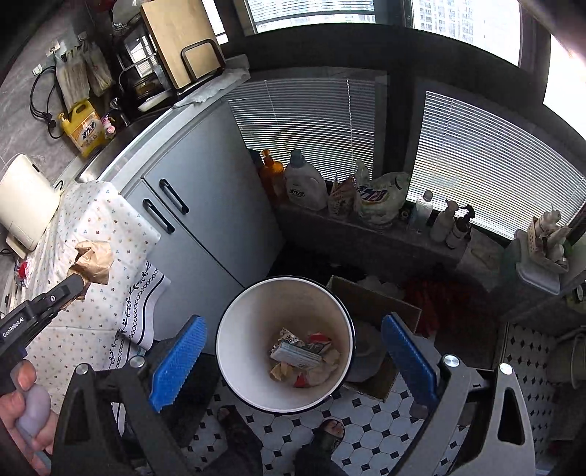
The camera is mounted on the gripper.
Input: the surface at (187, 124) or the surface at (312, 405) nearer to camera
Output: the surface at (312, 405)
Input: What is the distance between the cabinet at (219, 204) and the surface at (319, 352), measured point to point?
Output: 19.8 in
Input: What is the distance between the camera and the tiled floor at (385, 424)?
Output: 27.8 in
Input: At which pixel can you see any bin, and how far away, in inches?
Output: (256, 322), 18.3 in
